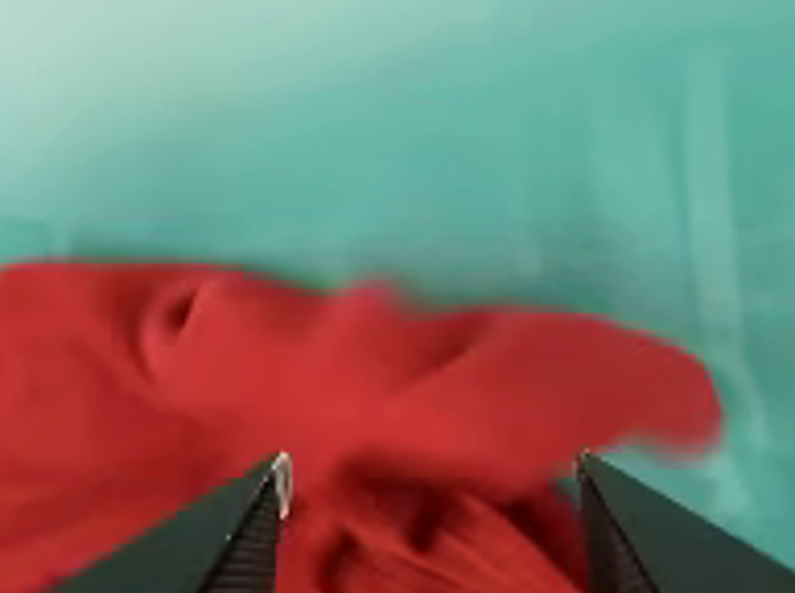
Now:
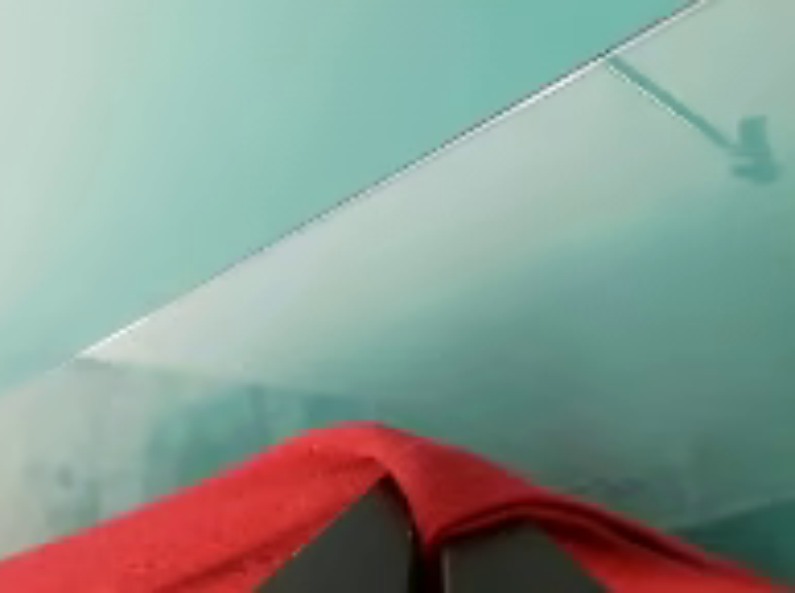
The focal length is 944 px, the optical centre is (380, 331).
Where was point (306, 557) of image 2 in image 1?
on the gripper
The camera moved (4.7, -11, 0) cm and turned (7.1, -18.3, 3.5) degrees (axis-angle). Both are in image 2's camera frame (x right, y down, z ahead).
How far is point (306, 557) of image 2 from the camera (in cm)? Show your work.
Match in image 1: it moves with the camera, so can't triangulate
Depth ≈ 14.7 cm
